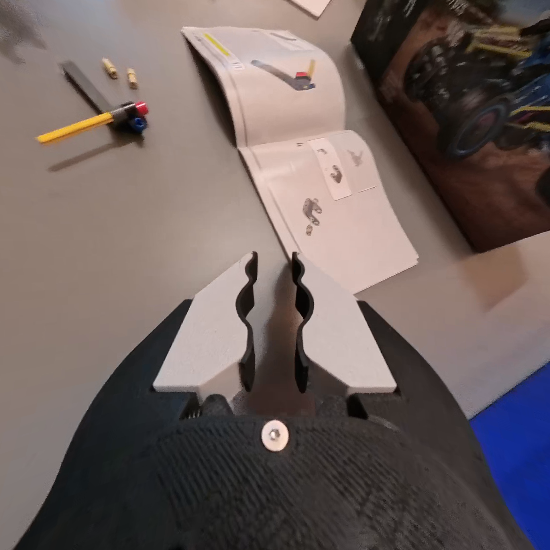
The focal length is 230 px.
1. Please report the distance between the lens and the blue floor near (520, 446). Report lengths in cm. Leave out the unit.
12
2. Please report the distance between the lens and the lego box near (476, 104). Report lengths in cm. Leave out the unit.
17
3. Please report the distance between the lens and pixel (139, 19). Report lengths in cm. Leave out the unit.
19
